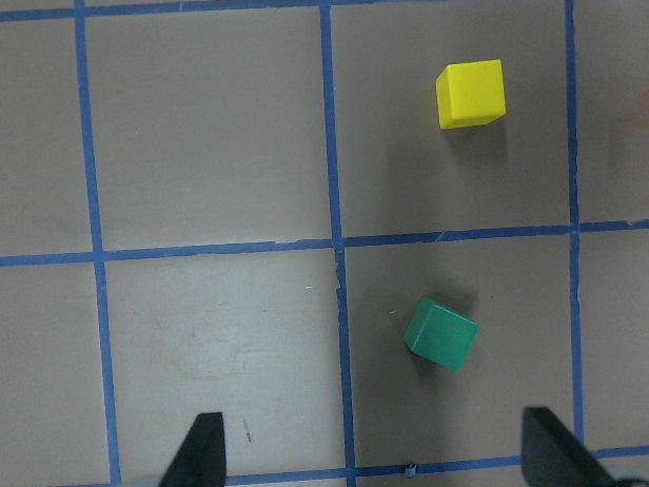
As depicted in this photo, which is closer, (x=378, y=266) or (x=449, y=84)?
(x=449, y=84)

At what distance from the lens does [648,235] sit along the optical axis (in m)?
0.495

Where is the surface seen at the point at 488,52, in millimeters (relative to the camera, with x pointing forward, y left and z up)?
(484, -163, 190)

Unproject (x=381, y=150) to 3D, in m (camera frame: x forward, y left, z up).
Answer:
(0.487, -0.057, 0.093)

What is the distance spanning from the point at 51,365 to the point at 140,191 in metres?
0.197

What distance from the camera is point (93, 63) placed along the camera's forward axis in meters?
0.480

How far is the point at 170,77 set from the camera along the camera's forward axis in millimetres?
481

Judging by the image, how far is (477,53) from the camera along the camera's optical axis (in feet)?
1.588

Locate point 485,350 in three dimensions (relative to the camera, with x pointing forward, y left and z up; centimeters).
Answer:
(49.9, -16.5, -11.0)

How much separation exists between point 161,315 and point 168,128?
18.7 cm

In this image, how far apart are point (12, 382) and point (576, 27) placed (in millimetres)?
668

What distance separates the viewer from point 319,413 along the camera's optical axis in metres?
0.500

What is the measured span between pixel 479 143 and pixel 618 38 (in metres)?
0.175

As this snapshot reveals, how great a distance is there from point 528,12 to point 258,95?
11.04 inches

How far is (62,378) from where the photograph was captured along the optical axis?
0.494 meters

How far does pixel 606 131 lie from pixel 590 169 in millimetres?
41

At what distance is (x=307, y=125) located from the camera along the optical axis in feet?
1.592

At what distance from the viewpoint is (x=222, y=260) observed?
49.1 centimetres

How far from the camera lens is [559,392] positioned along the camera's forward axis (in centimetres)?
50.2

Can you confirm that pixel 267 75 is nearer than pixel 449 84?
No
